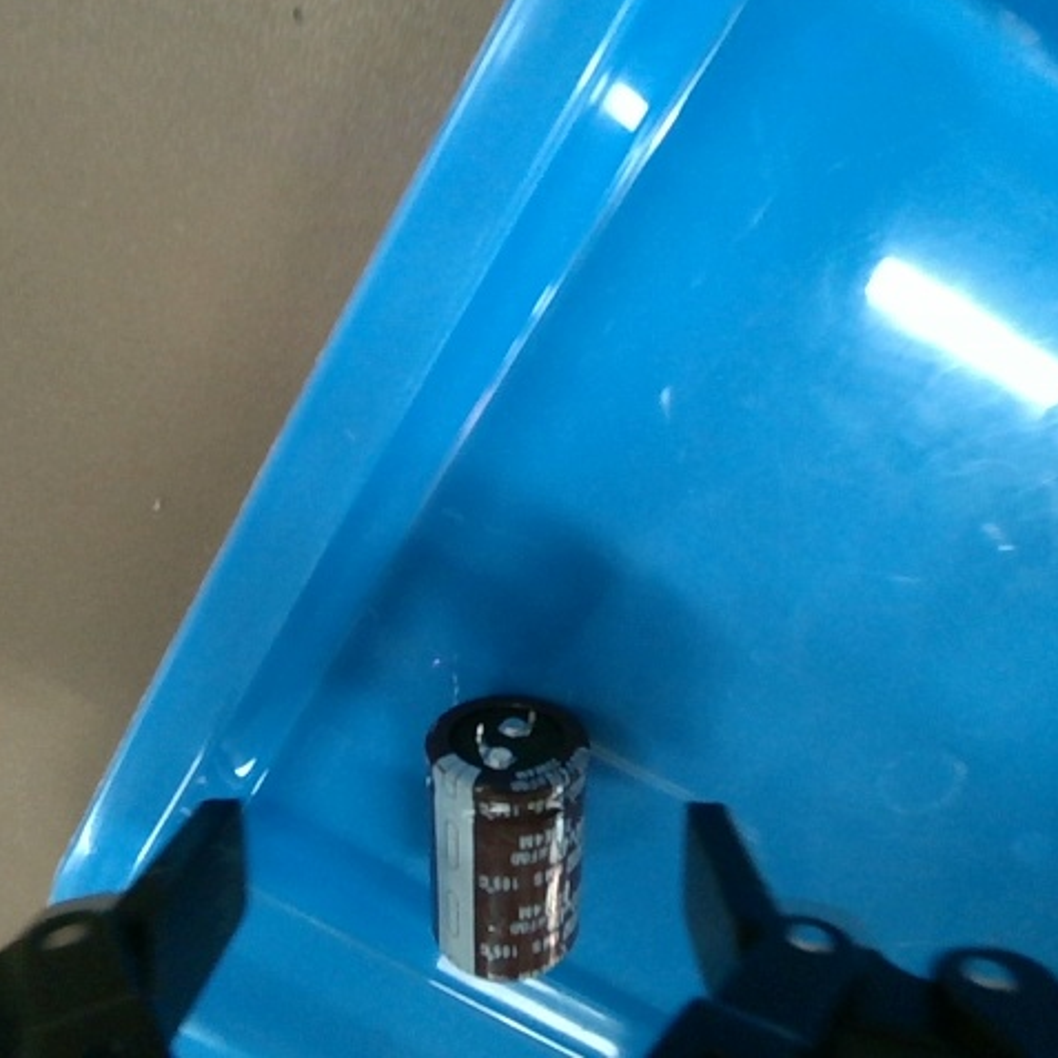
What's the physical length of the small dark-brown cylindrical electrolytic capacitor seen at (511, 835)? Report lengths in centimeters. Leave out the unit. 5.2
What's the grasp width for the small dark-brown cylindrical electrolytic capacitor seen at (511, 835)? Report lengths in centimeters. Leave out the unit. 2.6
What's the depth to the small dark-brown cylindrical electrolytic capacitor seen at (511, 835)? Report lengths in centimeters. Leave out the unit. 14.6
